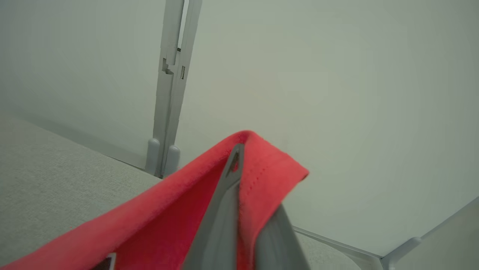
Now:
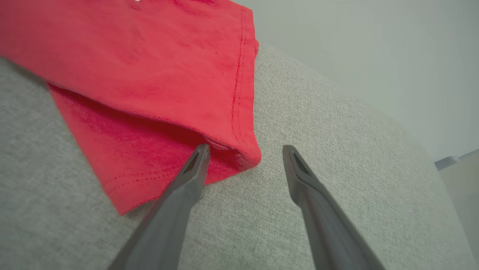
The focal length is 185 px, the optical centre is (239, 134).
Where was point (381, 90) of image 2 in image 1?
[325, 193]
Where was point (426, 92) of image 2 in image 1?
[363, 190]
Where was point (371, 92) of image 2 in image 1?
[316, 194]
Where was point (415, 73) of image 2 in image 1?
[347, 177]
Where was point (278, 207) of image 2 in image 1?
out of view
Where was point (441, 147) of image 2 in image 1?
[398, 233]
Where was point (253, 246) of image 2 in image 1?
out of view
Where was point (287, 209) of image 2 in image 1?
out of view
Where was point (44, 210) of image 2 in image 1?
out of view
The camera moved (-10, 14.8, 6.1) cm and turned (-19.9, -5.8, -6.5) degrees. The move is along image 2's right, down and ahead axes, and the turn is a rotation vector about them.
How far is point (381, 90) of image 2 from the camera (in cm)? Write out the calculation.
Match in image 1: (325, 193)
Lens distortion: small
With the camera's turn undone = (325, 193) rotated by (19.9, 5.8, 6.5) degrees = (340, 138)
Parallax in y = 138 - 90 = 48 px
Pixels from centre = 138 - 134 = 4 px
Depth = (focal length * move down - pixels from centre * move ahead) / parallax = (185 * 14.8 - 4 * 6.1) / 48 = (2738 - 24.4) / 48 = 2713.6 / 48 = 56.5 cm
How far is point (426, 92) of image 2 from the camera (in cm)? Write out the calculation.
Match in image 1: (363, 190)
Lens distortion: too large to triangulate
Depth by eye ≈ 51.9 cm
